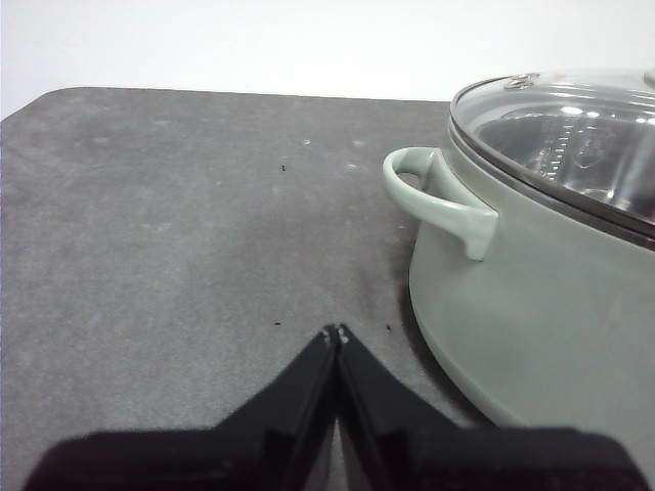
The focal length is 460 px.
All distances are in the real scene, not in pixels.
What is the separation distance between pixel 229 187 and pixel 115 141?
0.181m

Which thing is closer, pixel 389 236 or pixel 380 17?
pixel 389 236

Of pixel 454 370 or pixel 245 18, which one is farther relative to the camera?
pixel 245 18

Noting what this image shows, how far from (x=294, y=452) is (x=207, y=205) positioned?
0.378m

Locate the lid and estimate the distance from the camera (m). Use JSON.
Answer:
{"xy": [573, 134], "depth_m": 0.321}

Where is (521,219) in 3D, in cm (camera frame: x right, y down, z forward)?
(7.4, -1.1, 18.5)

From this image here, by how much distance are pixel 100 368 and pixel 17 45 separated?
639 millimetres

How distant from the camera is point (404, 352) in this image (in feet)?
0.947

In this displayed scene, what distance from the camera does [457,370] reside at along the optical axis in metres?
0.241

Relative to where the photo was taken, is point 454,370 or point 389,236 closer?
point 454,370

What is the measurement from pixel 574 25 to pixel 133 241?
28.40 inches

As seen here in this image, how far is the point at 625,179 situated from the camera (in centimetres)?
33.9

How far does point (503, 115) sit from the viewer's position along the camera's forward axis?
0.295 m

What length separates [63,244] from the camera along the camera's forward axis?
36.2 cm

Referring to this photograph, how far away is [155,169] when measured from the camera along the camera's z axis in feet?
1.591

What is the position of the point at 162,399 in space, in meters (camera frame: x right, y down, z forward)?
(-0.093, 0.082, 0.250)

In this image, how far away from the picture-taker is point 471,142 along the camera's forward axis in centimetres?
21.2

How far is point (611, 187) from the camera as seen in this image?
342 mm
